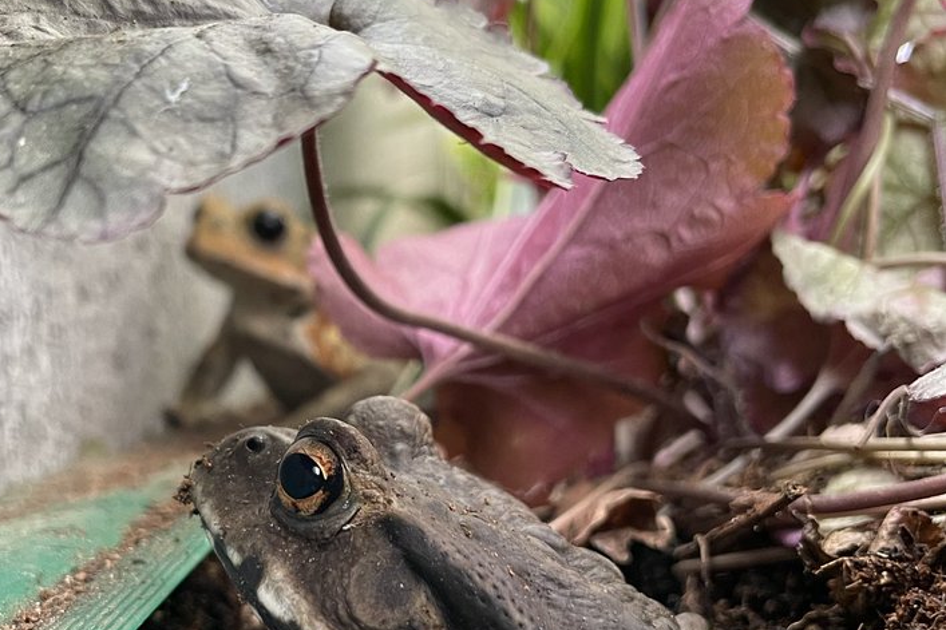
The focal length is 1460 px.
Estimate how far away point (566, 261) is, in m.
0.28
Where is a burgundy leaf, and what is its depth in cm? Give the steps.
Pixel: (608, 229)
Endpoints: (439, 383), (771, 42)
Span in the image = √((771 - 439)² + (383 - 42)²) = 476 px
True span ≈ 8.9 cm
Depth = focal length · true span / span in the image = 1460 · 8.9 / 476 = 27.3 cm
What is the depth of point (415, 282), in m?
0.31
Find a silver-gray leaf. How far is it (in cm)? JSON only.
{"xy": [114, 111], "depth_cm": 18.3}
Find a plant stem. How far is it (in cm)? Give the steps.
Pixel: (460, 328)
Endpoints: (313, 216), (689, 422)
Span in the image = √((689 - 313)² + (422 - 216)²) = 429 px
True span ≈ 7.8 cm
Depth = focal length · true span / span in the image = 1460 · 7.8 / 429 = 26.5 cm
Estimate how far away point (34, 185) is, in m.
0.18
